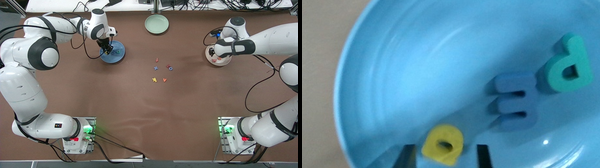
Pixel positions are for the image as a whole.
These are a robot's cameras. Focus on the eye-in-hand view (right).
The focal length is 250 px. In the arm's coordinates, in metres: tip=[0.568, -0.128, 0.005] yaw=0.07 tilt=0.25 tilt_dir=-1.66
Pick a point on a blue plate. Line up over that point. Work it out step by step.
Blue plate: at (446, 34)
Going straight down, the gripper lands at: (445, 159)
Error right in the picture ≈ 0.003 m
Error up in the picture ≈ 0.081 m
Picture right, in the arm's axes = (cos(yaw), sin(yaw)) = (cos(0.07), sin(0.07)) = (0.998, 0.070)
Picture up, in the arm's axes = (-sin(yaw), cos(yaw)) = (-0.070, 0.998)
Move = error right × picture right + error up × picture up = 0.003 × (0.998, 0.070) + 0.081 × (-0.070, 0.998) = (-0.003, 0.081) m
New position = tip + move = (0.568, -0.128) + (-0.003, 0.081) = (0.565, -0.047) m
Distance to move = √((-0.003)² + 0.081²) = 0.081 m
Lined up before moving (within 0.02 m)? 0.081 ≥ 0.02, so no
